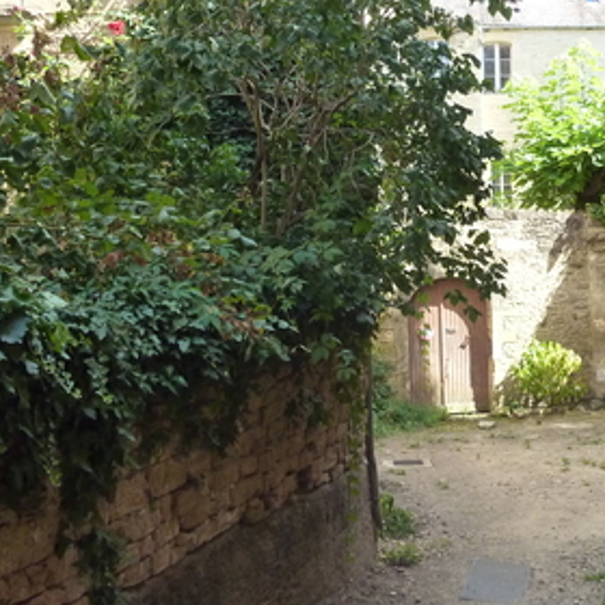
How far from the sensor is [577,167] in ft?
48.9

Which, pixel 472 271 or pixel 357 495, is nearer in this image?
pixel 472 271

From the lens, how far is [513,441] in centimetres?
1219

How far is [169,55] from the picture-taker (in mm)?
5593

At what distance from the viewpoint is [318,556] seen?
6267 mm

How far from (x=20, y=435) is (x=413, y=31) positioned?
3127mm

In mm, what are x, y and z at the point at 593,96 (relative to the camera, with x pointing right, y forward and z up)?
(4236, 15613, 3021)

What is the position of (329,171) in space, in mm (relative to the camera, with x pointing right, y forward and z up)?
(150, 6040, 718)

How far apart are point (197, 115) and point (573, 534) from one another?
13.8ft

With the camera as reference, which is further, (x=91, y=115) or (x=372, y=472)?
(x=372, y=472)

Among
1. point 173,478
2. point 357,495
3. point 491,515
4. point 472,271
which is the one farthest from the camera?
point 491,515

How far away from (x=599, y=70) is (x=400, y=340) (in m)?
5.76

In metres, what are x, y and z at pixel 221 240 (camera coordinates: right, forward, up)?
(-0.32, 4.48, 0.25)

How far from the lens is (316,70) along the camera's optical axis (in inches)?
218

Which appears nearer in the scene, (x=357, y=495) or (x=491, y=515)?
(x=357, y=495)

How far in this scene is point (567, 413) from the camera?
14.0 metres

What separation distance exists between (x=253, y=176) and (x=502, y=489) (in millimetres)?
4518

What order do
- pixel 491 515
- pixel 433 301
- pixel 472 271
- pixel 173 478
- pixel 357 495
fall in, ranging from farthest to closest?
pixel 433 301 → pixel 491 515 → pixel 357 495 → pixel 472 271 → pixel 173 478

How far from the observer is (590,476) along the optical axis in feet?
32.6

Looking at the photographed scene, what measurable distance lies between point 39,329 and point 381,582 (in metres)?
4.15

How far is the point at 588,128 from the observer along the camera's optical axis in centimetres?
1494

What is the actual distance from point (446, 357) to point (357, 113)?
365 inches

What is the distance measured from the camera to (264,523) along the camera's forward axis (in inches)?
222
